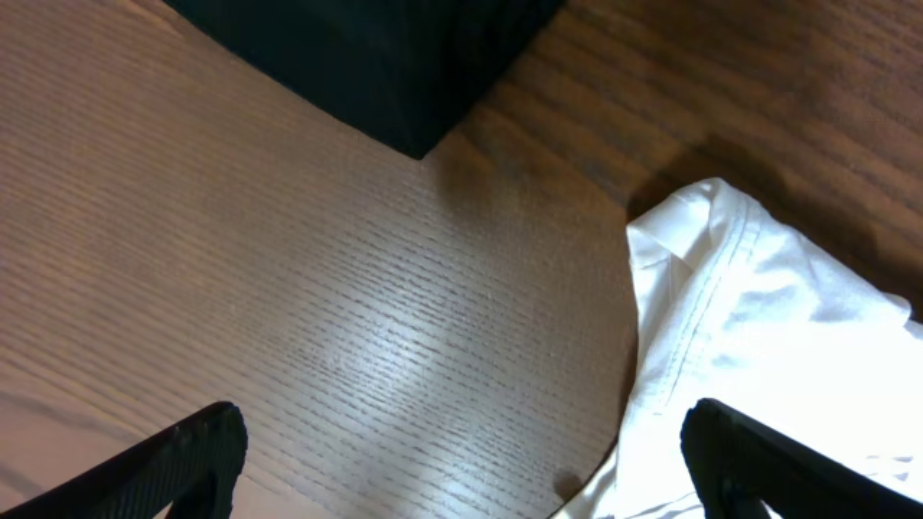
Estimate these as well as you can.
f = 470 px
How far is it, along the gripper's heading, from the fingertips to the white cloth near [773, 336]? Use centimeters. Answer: That'd be 7.5cm.
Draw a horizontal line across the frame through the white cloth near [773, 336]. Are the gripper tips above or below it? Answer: The gripper tips appear below the white cloth near [773, 336] in the frame.
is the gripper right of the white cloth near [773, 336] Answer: no
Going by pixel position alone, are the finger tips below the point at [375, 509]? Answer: No.
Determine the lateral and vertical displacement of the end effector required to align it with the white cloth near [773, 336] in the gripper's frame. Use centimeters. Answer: Go 11.8cm right and 3.2cm down.
